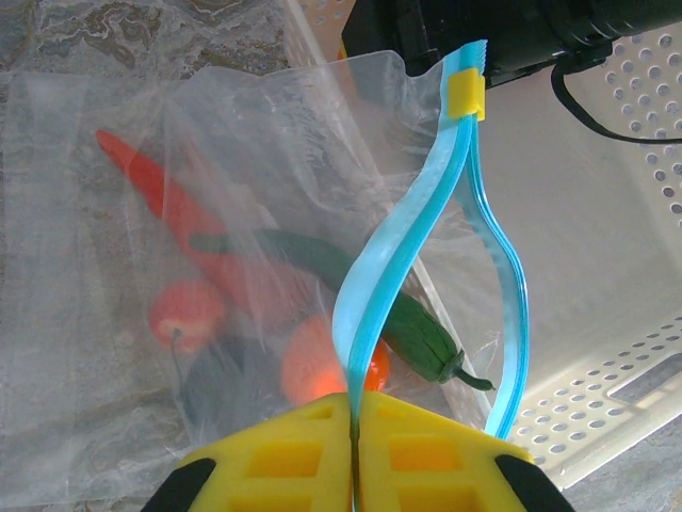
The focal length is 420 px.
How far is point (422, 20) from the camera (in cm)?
18.5
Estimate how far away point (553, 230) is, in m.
0.331
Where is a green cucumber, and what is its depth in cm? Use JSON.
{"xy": [418, 337], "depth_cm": 21.4}
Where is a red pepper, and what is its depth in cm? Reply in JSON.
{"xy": [149, 187], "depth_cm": 28.1}
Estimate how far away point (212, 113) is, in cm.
29.6
